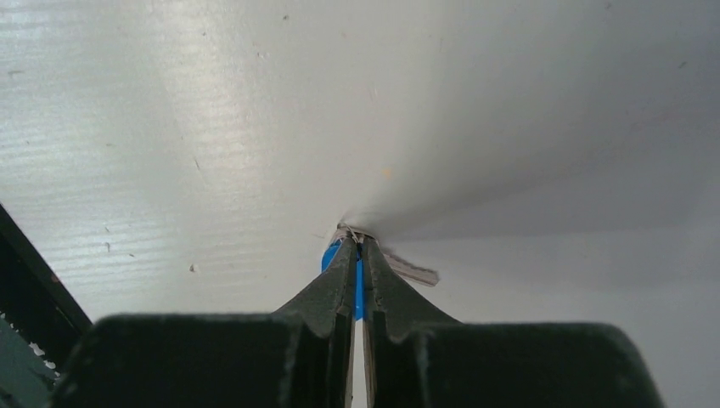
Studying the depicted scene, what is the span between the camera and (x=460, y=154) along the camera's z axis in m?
0.133

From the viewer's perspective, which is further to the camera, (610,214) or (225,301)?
(225,301)

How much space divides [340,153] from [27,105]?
0.112 meters

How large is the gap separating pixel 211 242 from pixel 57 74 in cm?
8.0

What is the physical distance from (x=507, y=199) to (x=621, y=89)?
0.052m

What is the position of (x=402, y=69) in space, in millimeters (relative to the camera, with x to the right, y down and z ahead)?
(12, -43, 117)

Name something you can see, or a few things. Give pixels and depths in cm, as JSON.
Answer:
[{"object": "metal blade", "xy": [413, 272], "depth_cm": 16.6}]

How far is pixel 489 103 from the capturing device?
4.83 inches

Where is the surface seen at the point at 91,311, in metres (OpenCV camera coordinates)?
(-0.141, 0.056, 0.188)

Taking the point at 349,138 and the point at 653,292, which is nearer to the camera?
the point at 349,138

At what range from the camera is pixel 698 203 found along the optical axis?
14.2cm

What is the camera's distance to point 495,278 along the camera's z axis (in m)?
0.167

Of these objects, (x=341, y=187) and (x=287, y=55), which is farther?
(x=341, y=187)

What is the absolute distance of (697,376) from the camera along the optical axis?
8.02 inches

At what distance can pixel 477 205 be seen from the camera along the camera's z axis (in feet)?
0.476

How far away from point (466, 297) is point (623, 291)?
0.240ft

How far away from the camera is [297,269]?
167 millimetres

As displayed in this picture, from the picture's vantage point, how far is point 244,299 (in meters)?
0.179
